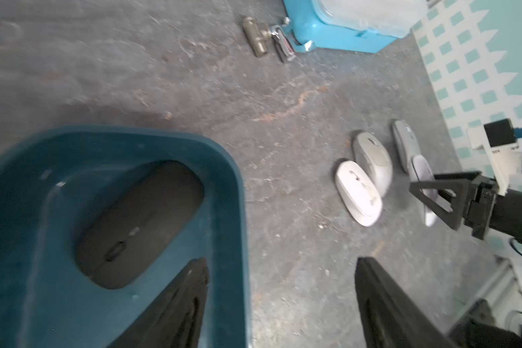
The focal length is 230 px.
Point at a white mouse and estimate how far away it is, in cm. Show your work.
Pixel: (357, 189)
Opposite edges: (343, 201), (374, 184)
Apparent size = sqrt((374 - 343)**2 + (201 - 184)**2) = 35 px
Real size ~ 5.7 cm
Distance = focal length * real size / apparent size = 230 * 5.7 / 35 = 37.5 cm
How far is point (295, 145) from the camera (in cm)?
34.3
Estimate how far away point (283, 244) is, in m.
0.29
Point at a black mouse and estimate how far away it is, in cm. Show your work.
Pixel: (136, 227)
Opposite edges: (116, 200), (164, 249)
Apparent size = sqrt((164 - 116)**2 + (249 - 200)**2) = 69 px
Real size ~ 5.6 cm
Distance = focal length * real size / apparent size = 230 * 5.6 / 69 = 18.7 cm
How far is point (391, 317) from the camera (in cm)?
6.7
